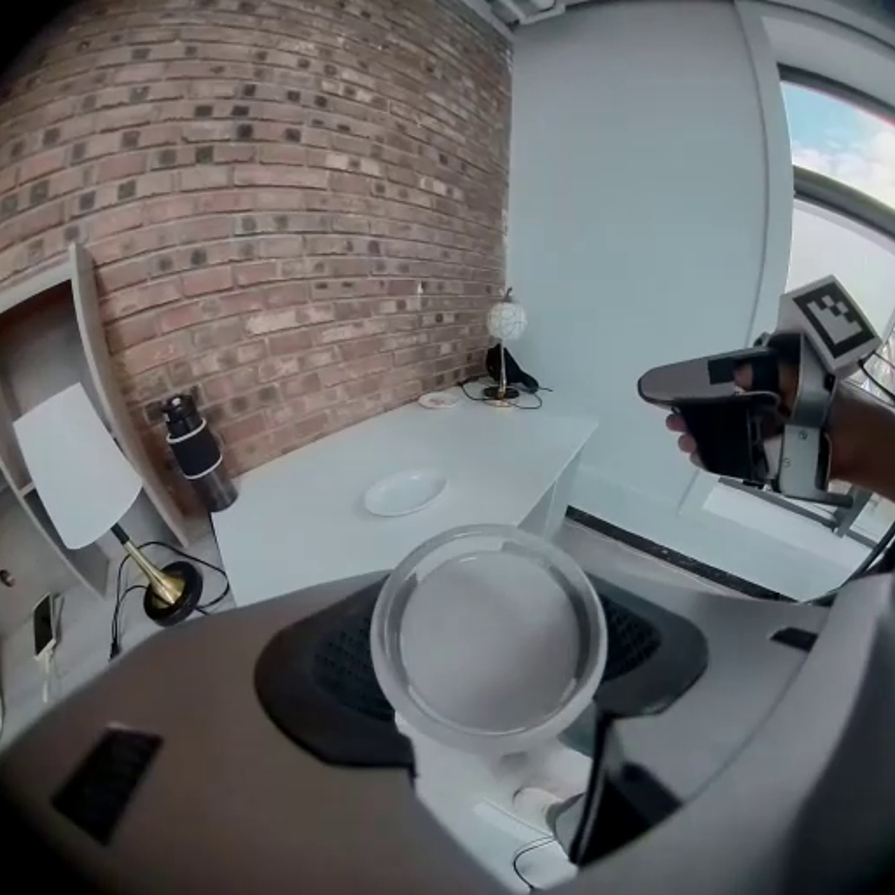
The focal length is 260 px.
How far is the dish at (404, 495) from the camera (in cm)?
53.2
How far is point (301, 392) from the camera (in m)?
0.612
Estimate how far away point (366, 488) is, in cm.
53.3
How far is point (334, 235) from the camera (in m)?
0.515
